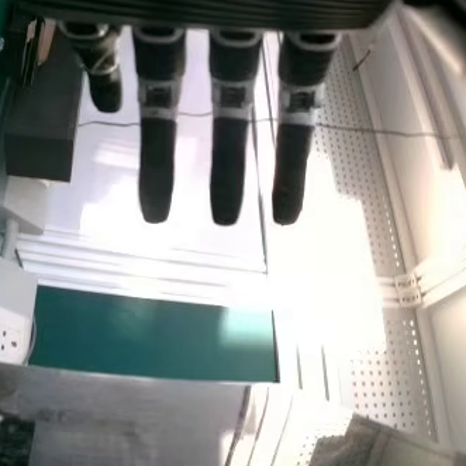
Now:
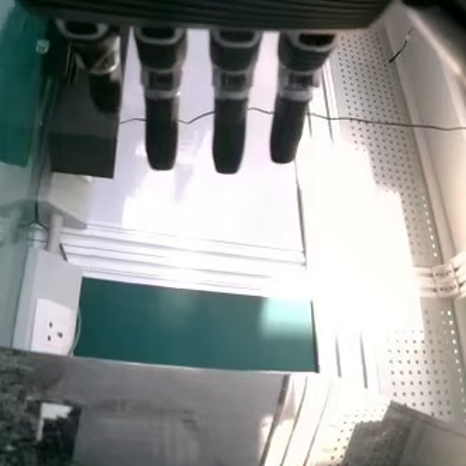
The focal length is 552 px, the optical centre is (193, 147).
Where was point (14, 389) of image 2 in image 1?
out of view
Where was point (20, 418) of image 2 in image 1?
out of view
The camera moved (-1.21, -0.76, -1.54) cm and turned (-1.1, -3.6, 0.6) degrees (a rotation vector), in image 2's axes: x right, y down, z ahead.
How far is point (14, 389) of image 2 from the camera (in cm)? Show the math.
Same point in image 1: out of view, so can't triangulate
Estimated depth: about 22.9 cm
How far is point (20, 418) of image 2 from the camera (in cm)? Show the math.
Same point in image 1: out of view, so can't triangulate
Estimated depth: about 19.1 cm
